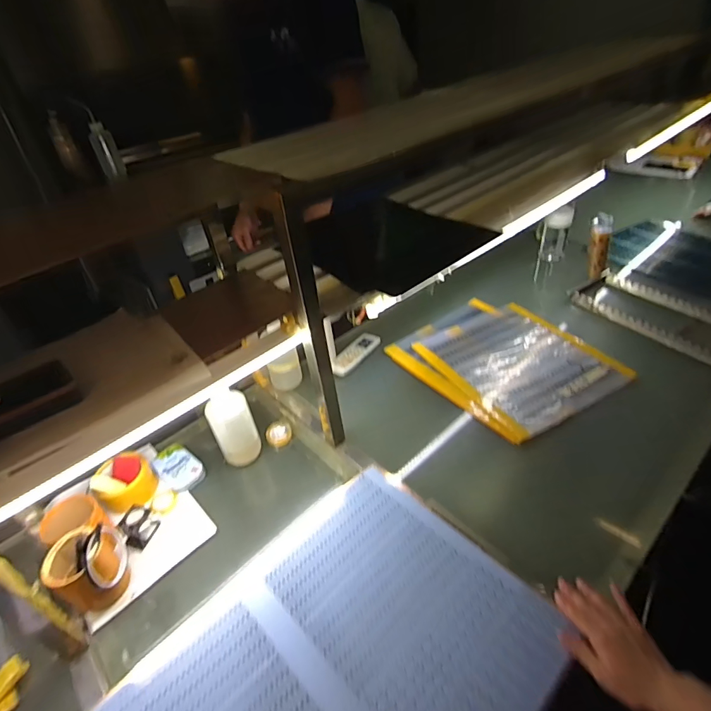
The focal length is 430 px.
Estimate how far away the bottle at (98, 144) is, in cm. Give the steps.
Edge pixels: (81, 101), (120, 180)
True size: about 31.1 cm
Apparent size = sqrt((120 - 81)^2 + (180 - 101)^2) = 88 px
Depth = focal length * true size / apparent size = 430 * 31.1 / 88 = 152.0 cm
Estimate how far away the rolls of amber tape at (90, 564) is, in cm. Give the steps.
Edge pixels: (39, 570), (130, 570)
True size: about 13.9 cm
Apparent size = 130 - 39 = 91 px
Depth = focal length * true size / apparent size = 430 * 13.9 / 91 = 65.7 cm
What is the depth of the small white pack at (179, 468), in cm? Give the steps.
Edge pixels: (162, 450), (196, 485)
True size: about 9.5 cm
Apparent size = sqrt((196 - 162)^2 + (485 - 450)^2) = 49 px
Depth = focal length * true size / apparent size = 430 * 9.5 / 49 = 83.4 cm
